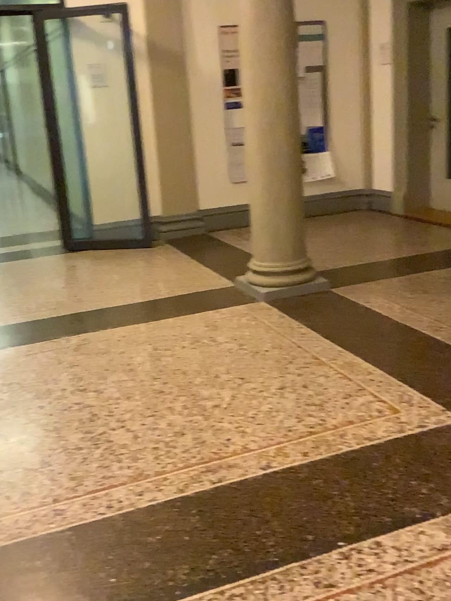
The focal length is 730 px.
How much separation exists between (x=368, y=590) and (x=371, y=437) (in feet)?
3.11

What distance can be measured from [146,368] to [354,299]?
5.43 feet

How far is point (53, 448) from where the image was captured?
3.21 metres

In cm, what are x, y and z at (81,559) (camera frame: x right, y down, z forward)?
(-47, 84, 244)

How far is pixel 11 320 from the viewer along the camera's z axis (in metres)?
4.95

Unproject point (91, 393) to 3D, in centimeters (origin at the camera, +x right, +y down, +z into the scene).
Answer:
(-68, 47, 377)

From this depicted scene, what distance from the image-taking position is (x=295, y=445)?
3.08 meters

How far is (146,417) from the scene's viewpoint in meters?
3.44

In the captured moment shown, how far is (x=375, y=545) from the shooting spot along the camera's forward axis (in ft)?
7.84

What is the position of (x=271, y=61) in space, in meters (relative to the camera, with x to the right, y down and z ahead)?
(0.31, -1.61, 4.86)

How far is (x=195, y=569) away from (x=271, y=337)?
2.13 metres

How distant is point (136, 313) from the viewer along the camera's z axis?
16.2ft

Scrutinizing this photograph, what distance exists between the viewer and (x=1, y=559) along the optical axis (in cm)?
247

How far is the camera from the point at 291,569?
91.0 inches

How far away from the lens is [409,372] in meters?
3.71
